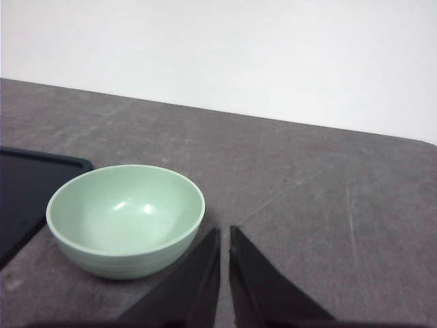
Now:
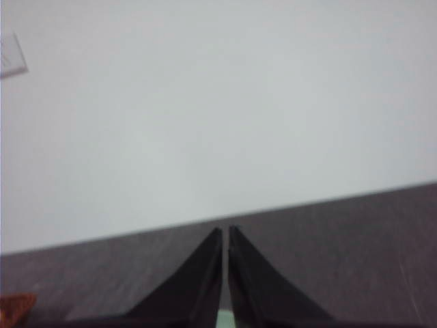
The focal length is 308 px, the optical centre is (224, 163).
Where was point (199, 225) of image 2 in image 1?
[160, 105]
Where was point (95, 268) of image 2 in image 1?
[32, 109]
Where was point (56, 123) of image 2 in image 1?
out of view
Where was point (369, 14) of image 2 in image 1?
out of view
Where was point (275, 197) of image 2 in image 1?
[247, 102]
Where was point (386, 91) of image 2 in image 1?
[400, 26]
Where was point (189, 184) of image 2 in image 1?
[161, 56]
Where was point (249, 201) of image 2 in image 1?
[219, 98]
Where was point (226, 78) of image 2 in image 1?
out of view
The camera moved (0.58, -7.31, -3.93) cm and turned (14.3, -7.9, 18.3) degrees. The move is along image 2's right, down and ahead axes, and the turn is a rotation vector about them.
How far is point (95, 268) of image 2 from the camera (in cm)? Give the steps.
Match in image 1: (32, 109)
Lens distortion: small
With the camera's turn undone = (32, 109) rotated by (-14.3, 7.9, -18.3) degrees = (90, 239)
Disparity in y = 239 - 268 = -29 px
Pixels from centre = 239 - 163 = 76 px
Depth = (focal length * move down - pixels from centre * move ahead) / disparity = (308 * (-7.31) - 76 * (-3.93)) / (-29) = (-2251.48 - (-298.68)) / (-29) = -1952.8 / (-29) = 67.3 cm
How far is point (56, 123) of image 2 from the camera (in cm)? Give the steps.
Match in image 1: out of view, so can't triangulate
Depth by eye ~ 75.0 cm
